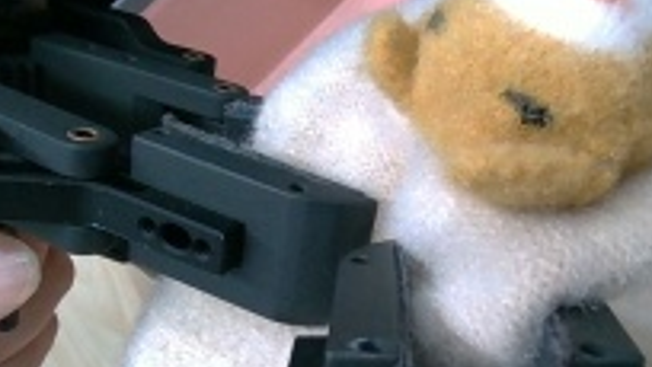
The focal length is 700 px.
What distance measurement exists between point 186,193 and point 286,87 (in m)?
0.03

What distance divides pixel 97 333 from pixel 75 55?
0.26 meters

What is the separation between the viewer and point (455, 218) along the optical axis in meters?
0.09

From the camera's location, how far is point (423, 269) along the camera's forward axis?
0.306ft

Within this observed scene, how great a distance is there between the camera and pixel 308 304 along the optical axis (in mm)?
108

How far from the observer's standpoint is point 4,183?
109 millimetres

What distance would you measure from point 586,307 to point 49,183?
0.08m

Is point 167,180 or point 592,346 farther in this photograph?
point 167,180

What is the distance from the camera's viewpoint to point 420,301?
0.298ft

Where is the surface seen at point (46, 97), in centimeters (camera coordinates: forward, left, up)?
(16.0, 6.1, 1.8)

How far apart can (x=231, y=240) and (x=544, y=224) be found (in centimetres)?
4.7

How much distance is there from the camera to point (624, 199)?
0.09 meters

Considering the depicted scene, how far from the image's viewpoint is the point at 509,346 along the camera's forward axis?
84mm

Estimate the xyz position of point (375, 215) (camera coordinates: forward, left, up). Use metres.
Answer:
(0.112, -0.008, -0.005)

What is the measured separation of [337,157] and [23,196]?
0.166 ft

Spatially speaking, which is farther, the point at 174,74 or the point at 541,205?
the point at 174,74

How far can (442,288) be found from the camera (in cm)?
8.9

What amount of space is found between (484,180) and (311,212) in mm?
23

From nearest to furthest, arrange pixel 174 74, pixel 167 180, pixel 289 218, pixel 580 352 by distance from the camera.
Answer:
1. pixel 580 352
2. pixel 289 218
3. pixel 167 180
4. pixel 174 74

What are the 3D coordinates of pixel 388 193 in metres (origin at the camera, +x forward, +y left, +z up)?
(0.119, -0.011, -0.002)

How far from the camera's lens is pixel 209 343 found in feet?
0.41

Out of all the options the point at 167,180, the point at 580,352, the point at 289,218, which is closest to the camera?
the point at 580,352

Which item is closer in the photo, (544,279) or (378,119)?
(544,279)
